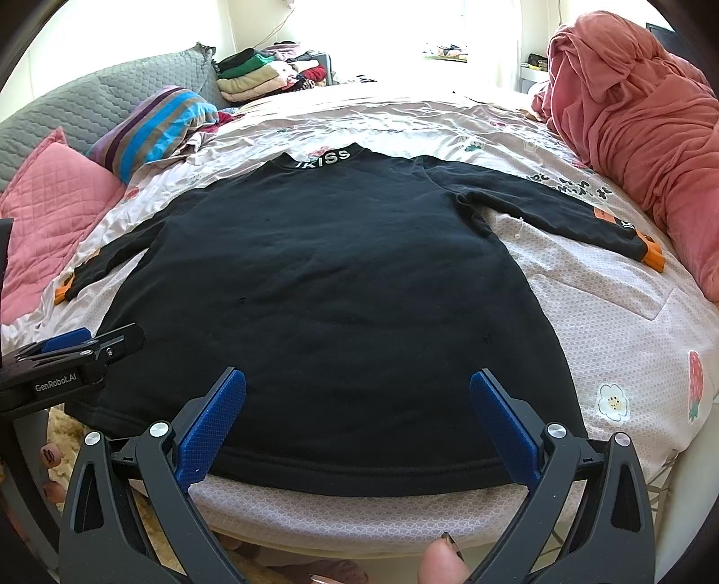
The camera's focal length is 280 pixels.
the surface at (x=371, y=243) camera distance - 0.254 m
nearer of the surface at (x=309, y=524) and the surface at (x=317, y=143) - the surface at (x=309, y=524)
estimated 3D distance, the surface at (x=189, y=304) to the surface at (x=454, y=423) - 0.232 m
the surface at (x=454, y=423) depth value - 0.138 m
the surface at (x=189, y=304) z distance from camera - 0.218 m
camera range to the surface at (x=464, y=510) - 0.107 m
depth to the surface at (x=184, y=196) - 0.394 m
